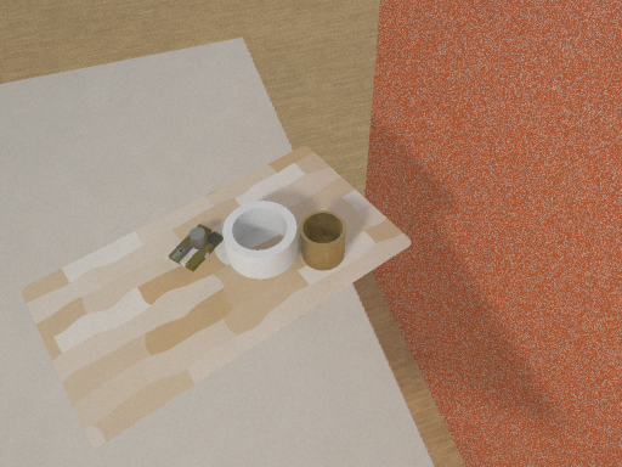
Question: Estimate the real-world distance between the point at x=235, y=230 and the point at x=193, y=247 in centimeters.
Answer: 6.7

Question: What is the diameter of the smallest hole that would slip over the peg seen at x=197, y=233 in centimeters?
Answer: 2.2

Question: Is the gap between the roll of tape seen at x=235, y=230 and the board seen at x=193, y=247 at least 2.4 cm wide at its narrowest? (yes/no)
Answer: No.

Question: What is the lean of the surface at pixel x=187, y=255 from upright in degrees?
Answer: 89

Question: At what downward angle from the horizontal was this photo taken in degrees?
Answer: 51

